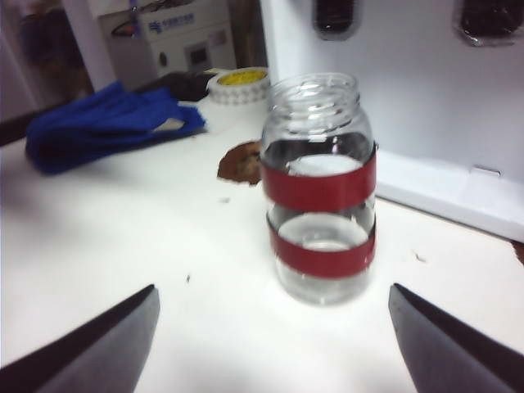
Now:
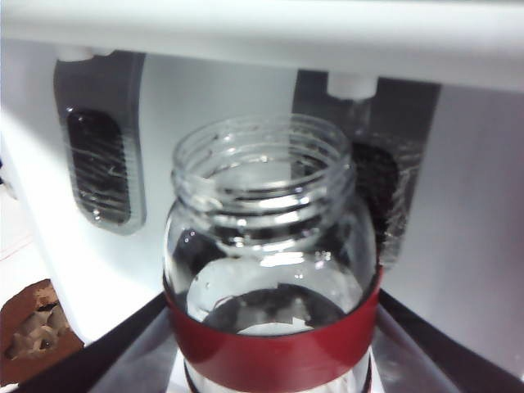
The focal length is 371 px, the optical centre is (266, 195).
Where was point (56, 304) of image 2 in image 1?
[259, 153]
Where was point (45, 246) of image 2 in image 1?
[280, 76]
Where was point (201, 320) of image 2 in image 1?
moved
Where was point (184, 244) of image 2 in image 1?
moved
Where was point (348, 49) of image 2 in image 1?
out of view
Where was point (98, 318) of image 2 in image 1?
hidden
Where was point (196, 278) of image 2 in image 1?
moved
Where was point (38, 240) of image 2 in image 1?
[276, 71]
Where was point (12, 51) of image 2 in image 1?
out of view
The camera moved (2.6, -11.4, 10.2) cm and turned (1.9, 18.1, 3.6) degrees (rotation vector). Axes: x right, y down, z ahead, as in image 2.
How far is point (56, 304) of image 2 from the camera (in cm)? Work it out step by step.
Same point in image 1: (259, 153)
Lens distortion: small
Corrected for the turn = (259, 153) rotated by (-1.9, -18.1, -3.6) degrees = (135, 168)
Parallax in y = 168 − 304 = -136 px
Pixels from centre = 168 − 195 = -27 px
Depth = (focal length × move down − pixels from centre × move ahead) / parallax = (371 × (-11.4) − (-27) × 10.2) / (-136) = (-4229.4 − (-275.4)) / (-136) = -3954 / (-136) = 29.1 cm
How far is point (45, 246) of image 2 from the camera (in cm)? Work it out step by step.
Same point in image 1: (280, 76)
Lens distortion: small
Corrected for the turn = (280, 76) rotated by (-1.9, -18.1, -3.6) degrees = (153, 88)
Parallax in y = 88 − 246 = -158 px
Pixels from centre = 88 − 195 = -107 px
Depth = (focal length × move down − pixels from centre × move ahead) / parallax = (371 × (-11.4) − (-107) × 10.2) / (-158) = (-4229.4 − (-1091.4)) / (-158) = -3138 / (-158) = 19.9 cm
